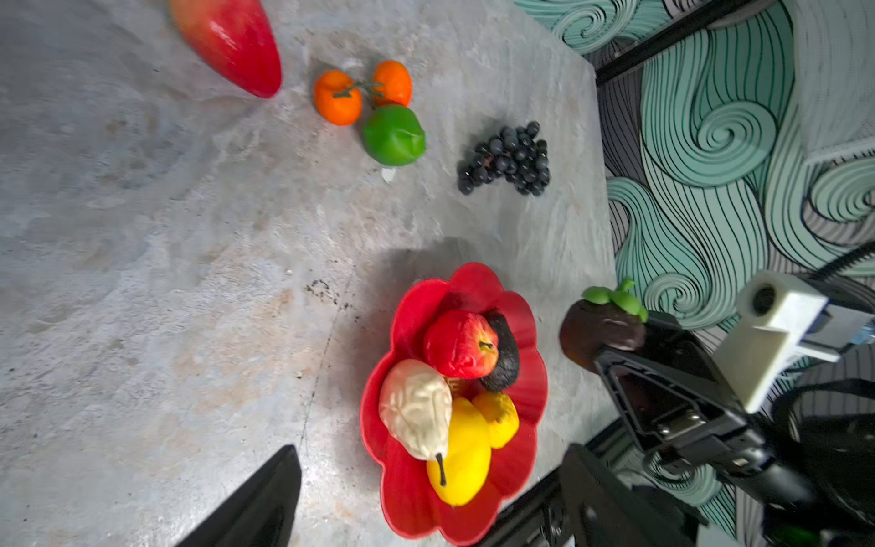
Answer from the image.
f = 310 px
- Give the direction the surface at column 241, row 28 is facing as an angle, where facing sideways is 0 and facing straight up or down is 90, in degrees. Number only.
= 62
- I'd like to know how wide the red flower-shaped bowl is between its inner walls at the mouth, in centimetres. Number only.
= 23.3
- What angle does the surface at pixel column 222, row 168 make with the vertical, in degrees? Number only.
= 90
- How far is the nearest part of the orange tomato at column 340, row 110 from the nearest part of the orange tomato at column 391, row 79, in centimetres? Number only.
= 1.8
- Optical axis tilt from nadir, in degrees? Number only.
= 39
